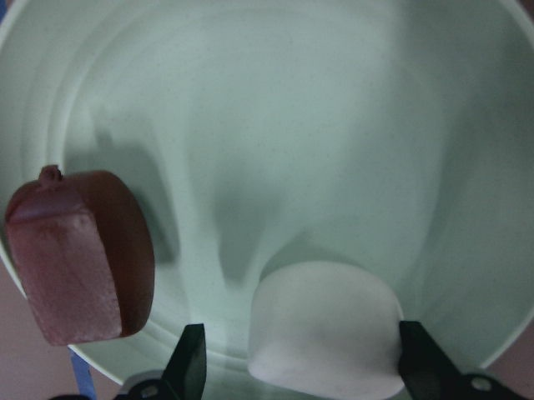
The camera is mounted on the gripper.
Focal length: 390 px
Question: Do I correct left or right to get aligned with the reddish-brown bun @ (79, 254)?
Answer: left

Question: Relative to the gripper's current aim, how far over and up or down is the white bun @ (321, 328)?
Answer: right: 0.6 centimeters, then up: 1.6 centimeters

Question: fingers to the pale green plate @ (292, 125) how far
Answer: 8.8 centimeters

